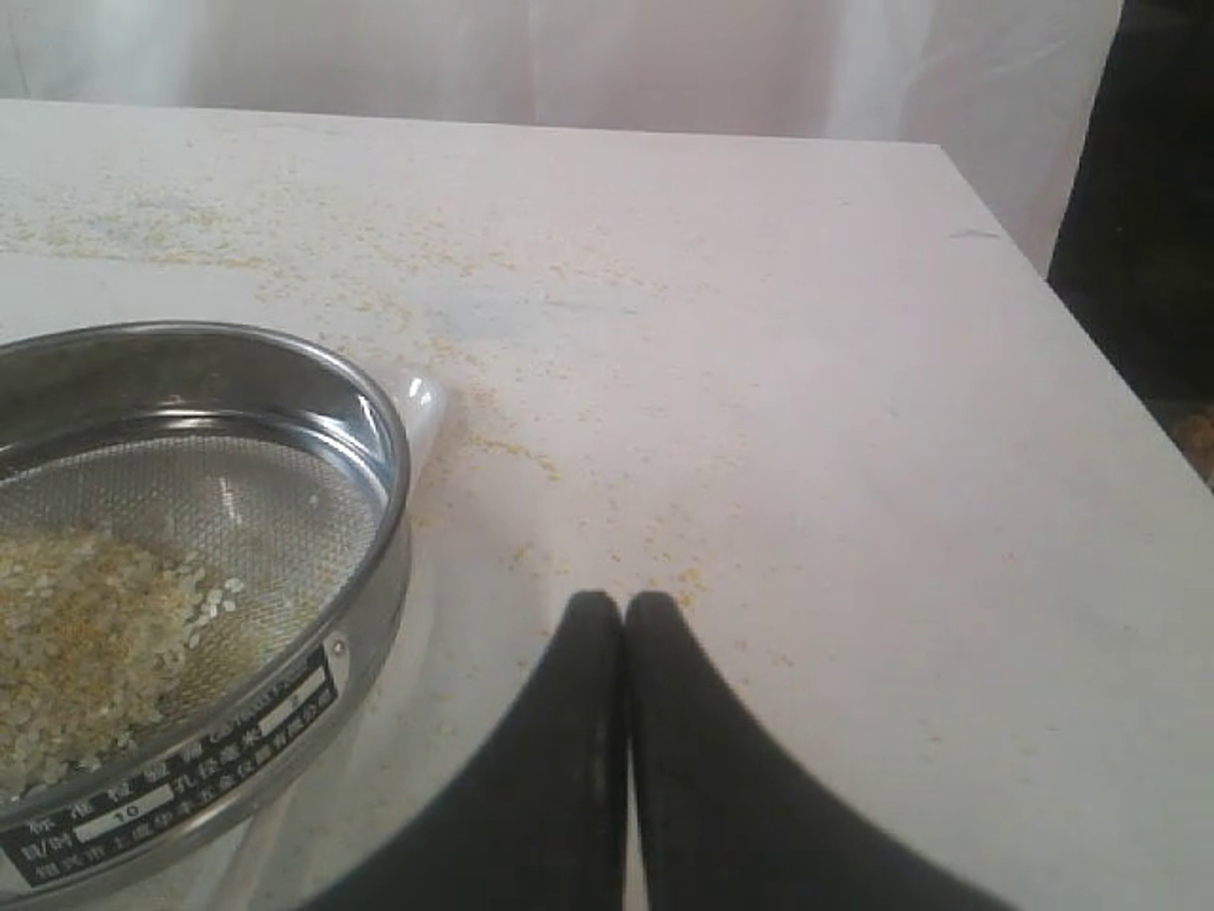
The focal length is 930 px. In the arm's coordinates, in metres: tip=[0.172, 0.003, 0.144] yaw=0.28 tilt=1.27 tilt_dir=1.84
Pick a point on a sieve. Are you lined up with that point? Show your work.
Sieve: at (285, 409)
Going straight down, the gripper lands: below the picture
Error right in the picture: about -0.118 m
Error up in the picture: about 0.220 m
Picture right, in the arm's axes = (cos(yaw), sin(yaw)) = (cos(0.28), sin(0.28)) = (0.961, 0.276)
Picture up, in the arm's axes = (-sin(yaw), cos(yaw)) = (-0.276, 0.961)
Move = error right * picture right + error up * picture up = -0.118 * (0.961, 0.276) + 0.220 * (-0.276, 0.961) = (-0.174, 0.179) m
Goal = tip + move = (0.172, 0.003) + (-0.174, 0.179) = (-0.002, 0.182) m
Distance to move = sqrt((-0.174)^2 + 0.179^2) = 0.250 m
Lined up (within 0.02 m)? 0.250 >= 0.02, so no
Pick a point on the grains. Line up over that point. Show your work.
Grains: at (74, 625)
Going straight down, the gripper lands: below the picture
Error right in the picture: about -0.159 m
Error up in the picture: about 0.122 m
Picture right, in the arm's axes = (cos(yaw), sin(yaw)) = (cos(0.28), sin(0.28)) = (0.961, 0.276)
Picture up, in the arm's axes = (-sin(yaw), cos(yaw)) = (-0.276, 0.961)
Move = error right * picture right + error up * picture up = -0.159 * (0.961, 0.276) + 0.122 * (-0.276, 0.961) = (-0.186, 0.073) m
Goal = tip + move = (0.172, 0.003) + (-0.186, 0.073) = (-0.014, 0.076) m
Distance to move = sqrt((-0.186)^2 + 0.073^2) = 0.200 m
Lined up before moving (within 0.02 m)? 0.200 >= 0.02, so no
